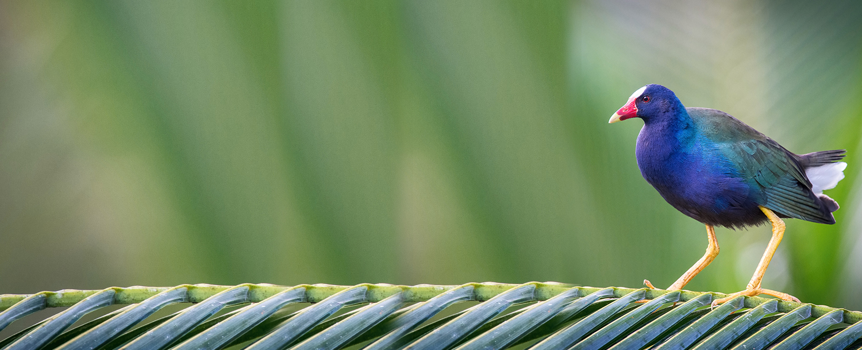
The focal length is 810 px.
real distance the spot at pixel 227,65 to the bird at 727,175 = 71.3 centimetres.
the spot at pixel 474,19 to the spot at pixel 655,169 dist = 45.7 centimetres.
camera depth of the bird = 87.5 centimetres.
